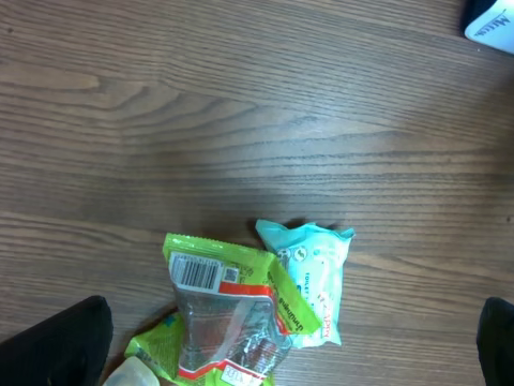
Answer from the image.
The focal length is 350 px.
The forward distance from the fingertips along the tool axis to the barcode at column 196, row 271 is 12.5 cm.
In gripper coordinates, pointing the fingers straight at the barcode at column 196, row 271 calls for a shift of 6.5 cm to the left and 8.5 cm down.
